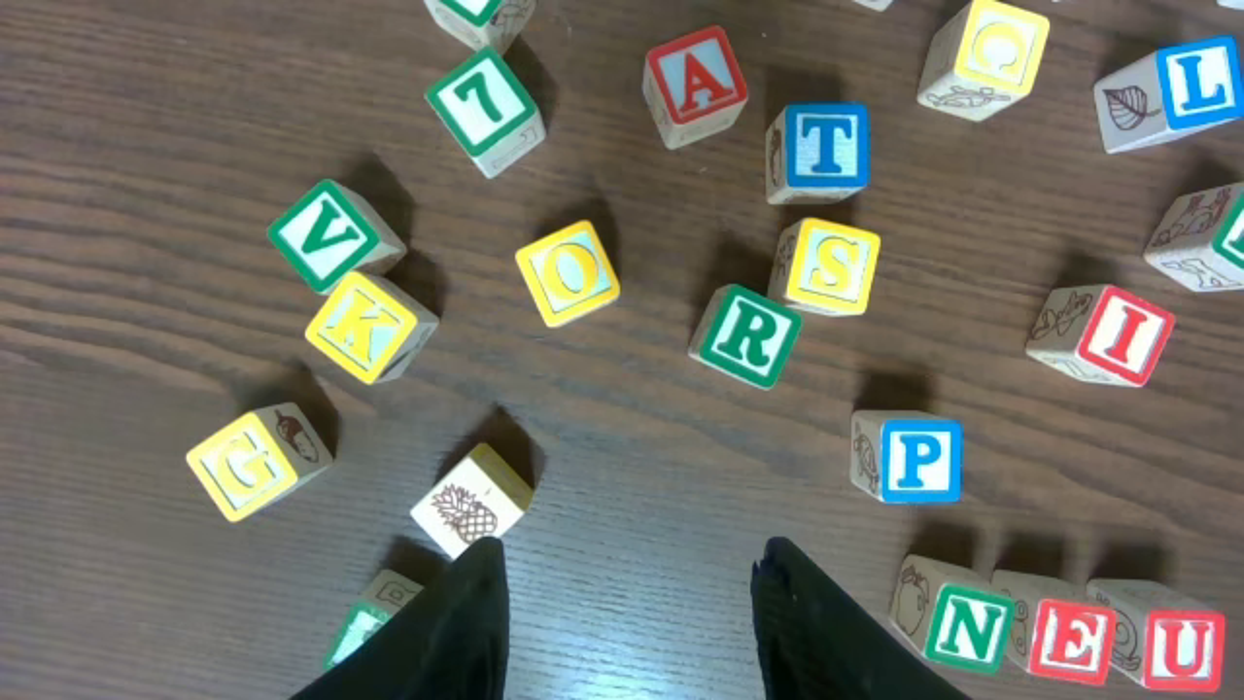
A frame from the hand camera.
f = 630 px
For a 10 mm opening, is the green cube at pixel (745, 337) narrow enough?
Nope
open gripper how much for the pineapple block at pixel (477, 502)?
36 mm
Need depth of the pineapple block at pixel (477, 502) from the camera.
225 mm
